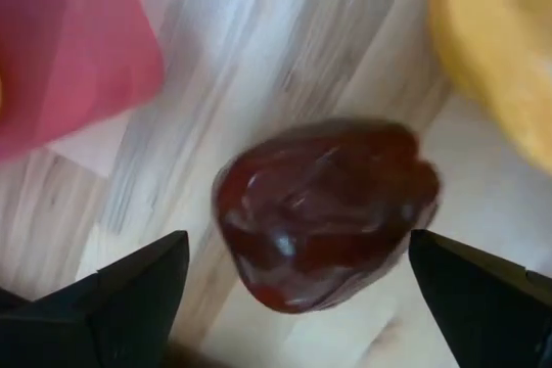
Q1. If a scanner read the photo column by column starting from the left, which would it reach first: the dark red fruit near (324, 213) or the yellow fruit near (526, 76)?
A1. The dark red fruit

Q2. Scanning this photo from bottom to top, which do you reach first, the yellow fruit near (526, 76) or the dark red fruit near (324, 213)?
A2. The dark red fruit

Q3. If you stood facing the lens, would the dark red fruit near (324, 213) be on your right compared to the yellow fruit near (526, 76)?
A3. Yes

